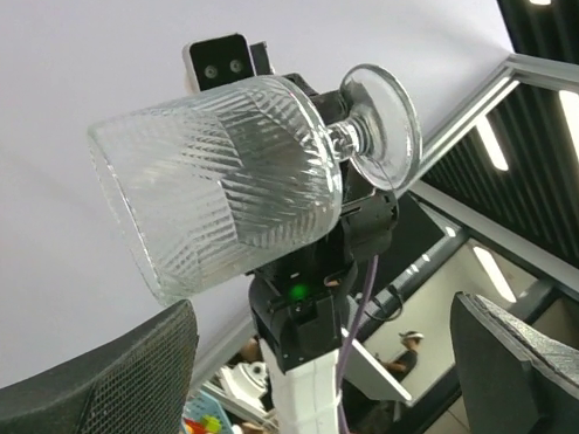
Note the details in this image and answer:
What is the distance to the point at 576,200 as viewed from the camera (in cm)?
310.6

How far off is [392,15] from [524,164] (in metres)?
3.00

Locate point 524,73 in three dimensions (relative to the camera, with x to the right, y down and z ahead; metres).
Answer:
(0.372, -0.227, 0.778)

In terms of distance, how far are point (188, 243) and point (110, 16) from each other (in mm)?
494

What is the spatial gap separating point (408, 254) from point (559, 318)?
10.801 ft

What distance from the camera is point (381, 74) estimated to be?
0.21 m

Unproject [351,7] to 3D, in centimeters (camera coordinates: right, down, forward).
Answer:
(8.4, -27.9, 68.2)

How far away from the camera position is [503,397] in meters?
0.10

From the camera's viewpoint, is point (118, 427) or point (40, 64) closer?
point (118, 427)

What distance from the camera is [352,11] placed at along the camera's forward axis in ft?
2.25

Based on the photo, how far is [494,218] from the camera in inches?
164.97

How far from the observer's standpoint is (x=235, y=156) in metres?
0.17

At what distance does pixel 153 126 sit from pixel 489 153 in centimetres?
368.3

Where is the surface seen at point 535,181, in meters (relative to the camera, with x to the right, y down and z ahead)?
(1.687, -0.242, 3.349)

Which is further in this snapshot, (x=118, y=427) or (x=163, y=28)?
(x=163, y=28)

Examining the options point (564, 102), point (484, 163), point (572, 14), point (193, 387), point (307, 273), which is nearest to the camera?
point (307, 273)

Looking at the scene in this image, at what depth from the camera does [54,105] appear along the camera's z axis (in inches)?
23.36

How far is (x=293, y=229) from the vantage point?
7.33 inches

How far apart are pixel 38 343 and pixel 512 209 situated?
12.506 ft

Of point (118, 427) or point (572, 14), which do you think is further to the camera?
point (572, 14)

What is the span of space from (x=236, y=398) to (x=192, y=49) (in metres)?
1.11

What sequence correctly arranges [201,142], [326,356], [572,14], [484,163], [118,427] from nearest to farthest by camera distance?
[118,427]
[201,142]
[326,356]
[572,14]
[484,163]

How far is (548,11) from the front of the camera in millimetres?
2221
